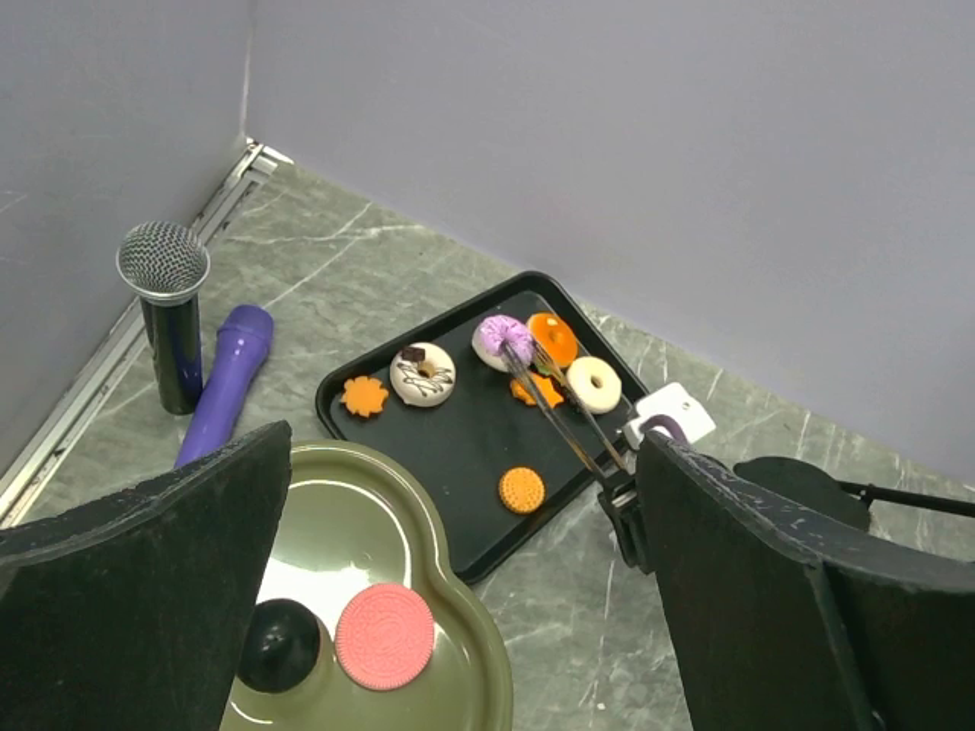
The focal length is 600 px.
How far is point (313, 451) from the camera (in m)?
0.29
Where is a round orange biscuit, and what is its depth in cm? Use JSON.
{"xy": [523, 488], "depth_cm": 60.7}
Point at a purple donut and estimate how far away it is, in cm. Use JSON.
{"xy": [498, 328], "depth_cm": 63.6}
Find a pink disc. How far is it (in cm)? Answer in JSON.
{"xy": [384, 632], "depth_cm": 26.8}
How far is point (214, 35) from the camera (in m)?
0.53
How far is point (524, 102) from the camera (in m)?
0.59
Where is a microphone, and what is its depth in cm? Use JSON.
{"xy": [160, 258], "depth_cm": 36.1}
